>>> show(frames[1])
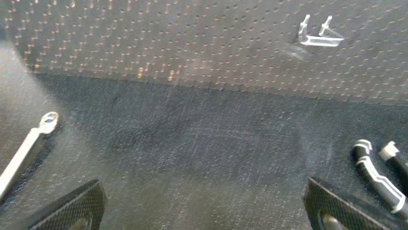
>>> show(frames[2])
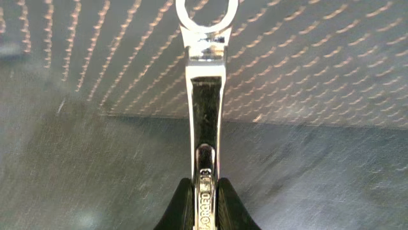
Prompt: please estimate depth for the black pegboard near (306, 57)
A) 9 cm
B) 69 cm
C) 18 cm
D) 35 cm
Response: C

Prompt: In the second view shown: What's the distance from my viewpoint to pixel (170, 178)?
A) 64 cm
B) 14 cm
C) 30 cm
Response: C

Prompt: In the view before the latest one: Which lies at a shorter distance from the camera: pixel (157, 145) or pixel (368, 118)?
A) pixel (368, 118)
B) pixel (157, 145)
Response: B

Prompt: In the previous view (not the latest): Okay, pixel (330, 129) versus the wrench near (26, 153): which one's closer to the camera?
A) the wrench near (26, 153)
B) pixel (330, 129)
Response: A

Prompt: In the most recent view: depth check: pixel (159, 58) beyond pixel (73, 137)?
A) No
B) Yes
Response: A

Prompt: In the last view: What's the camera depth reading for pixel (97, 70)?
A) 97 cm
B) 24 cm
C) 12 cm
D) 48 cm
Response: B

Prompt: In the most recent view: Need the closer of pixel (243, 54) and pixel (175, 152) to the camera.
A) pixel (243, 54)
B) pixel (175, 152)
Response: A

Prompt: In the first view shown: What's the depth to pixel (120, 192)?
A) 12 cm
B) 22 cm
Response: B

